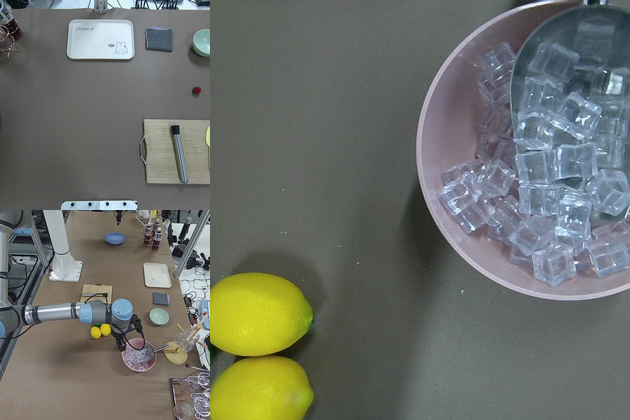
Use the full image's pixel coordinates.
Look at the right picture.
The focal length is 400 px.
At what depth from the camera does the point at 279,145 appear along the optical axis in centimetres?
38.8

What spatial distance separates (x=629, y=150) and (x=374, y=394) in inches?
11.84

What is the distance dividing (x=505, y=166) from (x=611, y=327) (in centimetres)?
17.9

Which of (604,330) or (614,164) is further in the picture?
(604,330)

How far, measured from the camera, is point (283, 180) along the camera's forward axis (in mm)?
387

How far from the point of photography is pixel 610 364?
13.80 inches

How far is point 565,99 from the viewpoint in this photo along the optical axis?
272 millimetres

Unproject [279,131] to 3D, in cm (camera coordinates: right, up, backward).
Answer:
(-13.1, 7.3, -38.8)

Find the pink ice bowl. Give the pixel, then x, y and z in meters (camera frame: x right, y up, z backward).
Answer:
(569, 158), at (0.102, 0.036, -0.270)

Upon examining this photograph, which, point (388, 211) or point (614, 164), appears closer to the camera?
point (614, 164)

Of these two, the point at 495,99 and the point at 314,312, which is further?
the point at 314,312

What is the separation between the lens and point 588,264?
0.28 meters

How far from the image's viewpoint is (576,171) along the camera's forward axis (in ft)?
0.88

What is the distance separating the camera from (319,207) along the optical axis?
1.257ft

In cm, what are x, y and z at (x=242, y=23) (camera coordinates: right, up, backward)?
(-16.7, 17.6, -39.2)

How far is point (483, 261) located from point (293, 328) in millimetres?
171

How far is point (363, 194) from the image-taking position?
0.38 m

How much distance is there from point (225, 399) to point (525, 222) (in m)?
0.27
